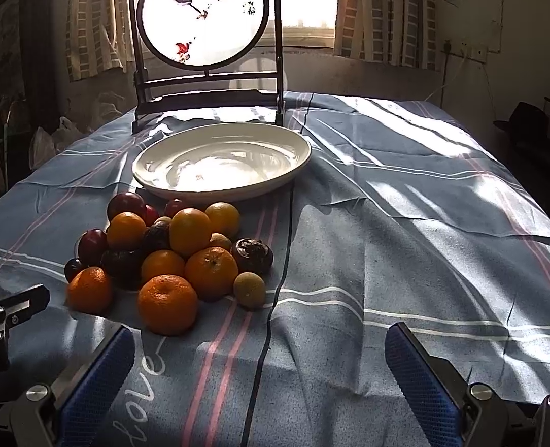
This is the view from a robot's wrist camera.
The surface at <428, 378> is at a depth of 7.5 centimetres.
The z-distance from the camera to the surface at <485, 90> is 112.0 centimetres.
Measured from the camera, the surface at <396, 422> is 14.6 centimetres away.
From where the picture was taken, the surface at <417, 393> is about 8.0 centimetres away.
The depth of the surface at <75, 233> is 33.5 centimetres.
The surface at <171, 444> is at a depth of 14.4 centimetres.
The surface at <442, 242> sits 30.2 centimetres from the camera.
